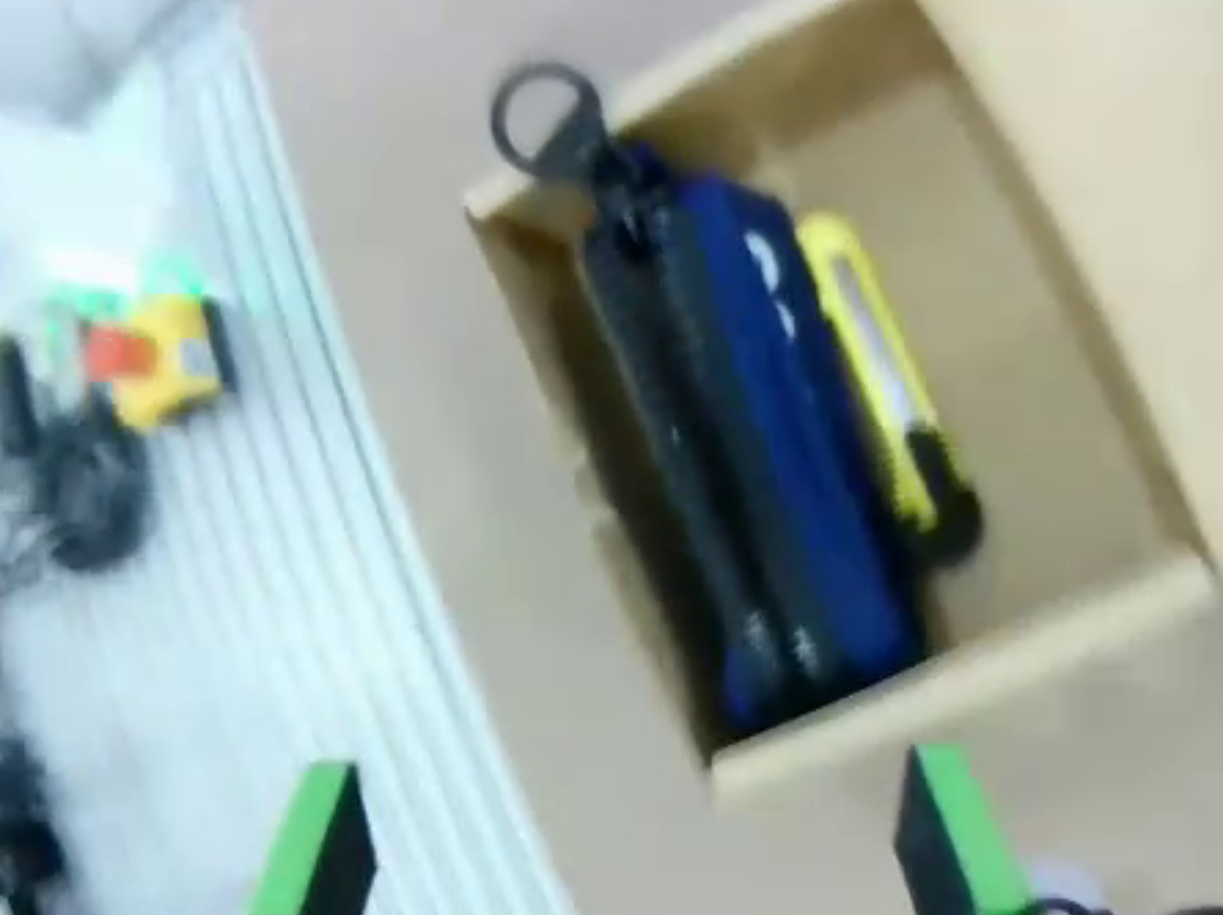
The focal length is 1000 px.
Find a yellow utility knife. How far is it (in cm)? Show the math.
Pixel: (933, 495)
Opposite edges: (805, 219), (961, 559)
Span in pixels = √((961 - 805)² + (559 - 219)²) = 374 px
Actual span ≈ 14.8 cm
Depth = focal length × actual span / span in pixels = 1000 × 14.8 / 374 = 39.6 cm
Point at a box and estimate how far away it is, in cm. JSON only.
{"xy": [1172, 201], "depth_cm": 26.1}
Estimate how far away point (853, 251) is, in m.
0.38
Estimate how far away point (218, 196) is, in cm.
72.0
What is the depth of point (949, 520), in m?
0.37
